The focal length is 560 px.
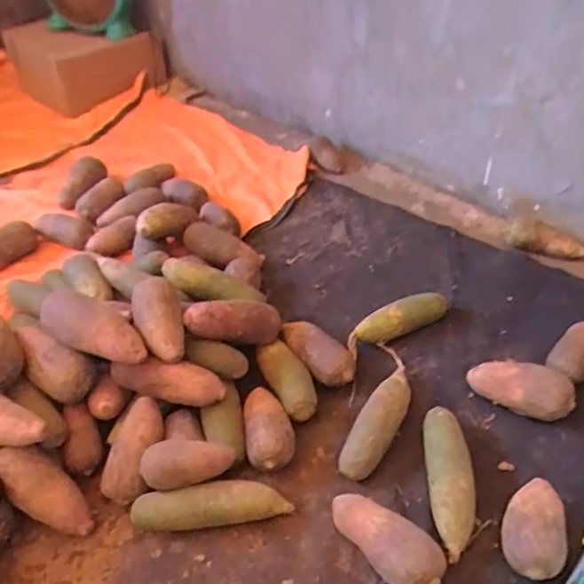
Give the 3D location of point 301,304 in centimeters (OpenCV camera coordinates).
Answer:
(1.7, 2.4, 103.3)

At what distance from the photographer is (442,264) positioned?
3.580 ft

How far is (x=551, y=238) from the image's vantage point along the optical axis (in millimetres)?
1072

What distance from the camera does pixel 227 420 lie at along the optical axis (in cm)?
82.1

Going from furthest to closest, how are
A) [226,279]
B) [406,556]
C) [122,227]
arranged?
[122,227] → [226,279] → [406,556]

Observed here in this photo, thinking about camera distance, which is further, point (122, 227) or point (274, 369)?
point (122, 227)

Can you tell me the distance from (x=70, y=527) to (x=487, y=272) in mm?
805

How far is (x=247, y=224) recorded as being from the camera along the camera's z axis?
1.25m

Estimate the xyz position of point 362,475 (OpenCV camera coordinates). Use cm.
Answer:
(9.7, 25.3, 77.6)

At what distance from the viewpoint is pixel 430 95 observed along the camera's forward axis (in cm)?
114.4

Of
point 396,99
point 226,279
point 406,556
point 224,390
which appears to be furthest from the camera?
point 396,99

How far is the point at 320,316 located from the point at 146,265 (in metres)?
0.32

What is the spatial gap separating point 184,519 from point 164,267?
1.282 ft

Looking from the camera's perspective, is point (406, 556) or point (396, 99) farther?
point (396, 99)

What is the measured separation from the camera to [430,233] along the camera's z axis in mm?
1176

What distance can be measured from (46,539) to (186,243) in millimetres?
530

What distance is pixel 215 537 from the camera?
745mm

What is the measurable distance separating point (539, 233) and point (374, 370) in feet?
1.46

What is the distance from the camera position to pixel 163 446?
0.74m

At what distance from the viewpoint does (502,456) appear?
2.631 ft

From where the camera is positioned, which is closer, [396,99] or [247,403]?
[247,403]

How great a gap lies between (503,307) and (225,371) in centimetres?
51.0

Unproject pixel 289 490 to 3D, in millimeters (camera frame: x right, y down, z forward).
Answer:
(-3, 276, 784)
